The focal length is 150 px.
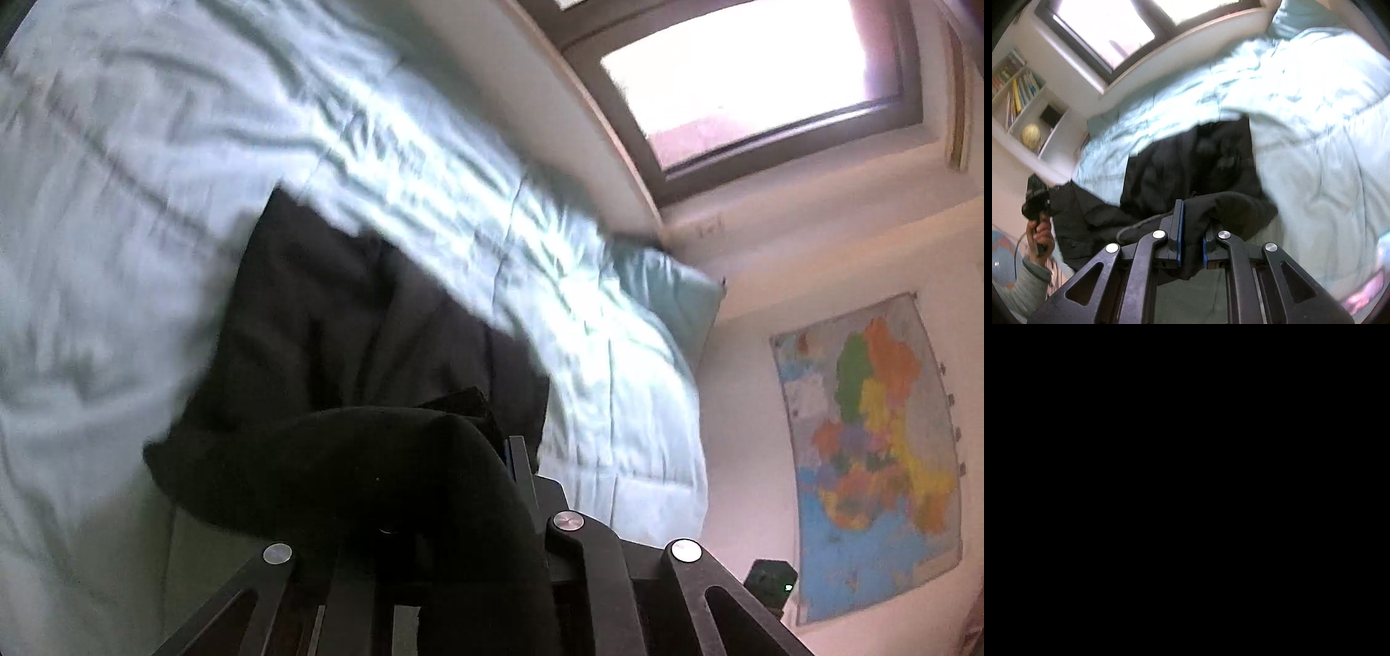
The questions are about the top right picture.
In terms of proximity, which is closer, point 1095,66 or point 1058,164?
point 1095,66

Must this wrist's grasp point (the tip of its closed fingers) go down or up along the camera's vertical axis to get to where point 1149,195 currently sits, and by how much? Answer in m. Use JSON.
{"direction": "down", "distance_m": 0.038}

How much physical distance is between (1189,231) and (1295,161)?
1.062ft

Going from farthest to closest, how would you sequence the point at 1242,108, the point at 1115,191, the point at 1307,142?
1. the point at 1115,191
2. the point at 1242,108
3. the point at 1307,142

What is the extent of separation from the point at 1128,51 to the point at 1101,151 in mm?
736

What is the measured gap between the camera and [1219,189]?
32.8cm

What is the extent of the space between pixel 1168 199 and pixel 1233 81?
507 millimetres

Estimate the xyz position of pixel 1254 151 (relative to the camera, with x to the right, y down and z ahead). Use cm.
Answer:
(16.8, -3.6, 37.6)

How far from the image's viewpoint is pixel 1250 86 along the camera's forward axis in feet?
1.56

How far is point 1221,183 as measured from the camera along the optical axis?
331mm

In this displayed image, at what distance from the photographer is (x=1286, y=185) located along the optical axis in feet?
0.92

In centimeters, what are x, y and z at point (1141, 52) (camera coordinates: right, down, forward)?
(-32.0, -74.1, 76.3)

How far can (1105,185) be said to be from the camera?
66.4 cm

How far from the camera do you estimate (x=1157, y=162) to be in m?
0.39

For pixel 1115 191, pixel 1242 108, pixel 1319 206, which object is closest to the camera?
pixel 1319 206

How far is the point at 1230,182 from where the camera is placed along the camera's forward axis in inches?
12.87

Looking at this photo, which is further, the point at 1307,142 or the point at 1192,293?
the point at 1307,142

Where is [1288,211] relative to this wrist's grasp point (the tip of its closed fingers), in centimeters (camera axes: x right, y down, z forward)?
(19.1, 5.4, 11.8)

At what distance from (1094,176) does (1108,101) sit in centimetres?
59.2

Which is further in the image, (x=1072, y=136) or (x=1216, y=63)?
(x=1072, y=136)

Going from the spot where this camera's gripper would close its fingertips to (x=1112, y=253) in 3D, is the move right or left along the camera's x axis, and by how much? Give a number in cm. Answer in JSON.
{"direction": "left", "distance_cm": 3.9}

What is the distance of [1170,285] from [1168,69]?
3.269 ft

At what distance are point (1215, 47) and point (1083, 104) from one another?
1091 millimetres

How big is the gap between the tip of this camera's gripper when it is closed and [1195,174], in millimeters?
217

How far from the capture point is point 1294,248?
0.660 ft

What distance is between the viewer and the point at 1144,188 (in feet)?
1.24

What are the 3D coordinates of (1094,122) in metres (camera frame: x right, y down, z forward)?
(-0.822, -0.368, 1.095)
